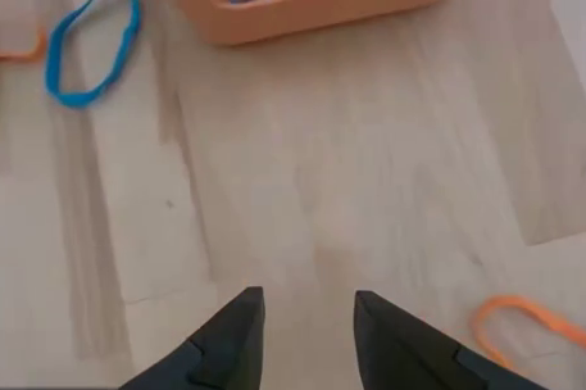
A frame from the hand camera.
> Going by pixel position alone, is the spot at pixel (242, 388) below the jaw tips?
yes
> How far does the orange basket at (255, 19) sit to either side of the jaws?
1.8 centimetres to the left
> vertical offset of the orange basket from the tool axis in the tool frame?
8.0 centimetres up
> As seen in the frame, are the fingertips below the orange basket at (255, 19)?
yes
